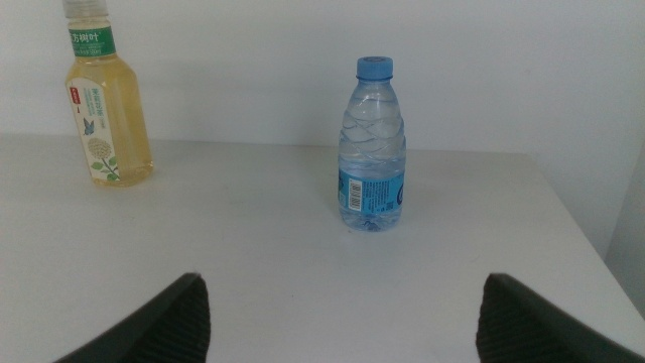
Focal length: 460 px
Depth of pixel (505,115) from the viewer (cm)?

60.4

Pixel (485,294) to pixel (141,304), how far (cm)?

31.5

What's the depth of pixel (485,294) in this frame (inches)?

4.5

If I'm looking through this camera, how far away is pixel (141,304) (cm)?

36.0

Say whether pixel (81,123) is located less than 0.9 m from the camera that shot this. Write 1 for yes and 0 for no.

1

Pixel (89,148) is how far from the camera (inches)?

20.5

